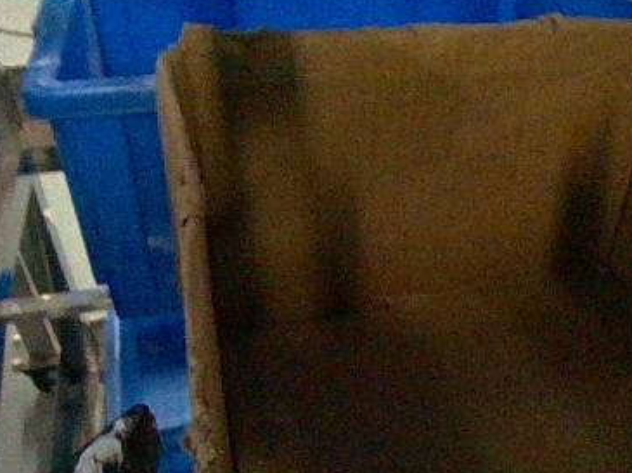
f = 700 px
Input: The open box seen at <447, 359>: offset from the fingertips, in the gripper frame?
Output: 28 millimetres to the right, then 208 millimetres down, then 282 millimetres forward
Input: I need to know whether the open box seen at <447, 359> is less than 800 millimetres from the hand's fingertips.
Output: yes
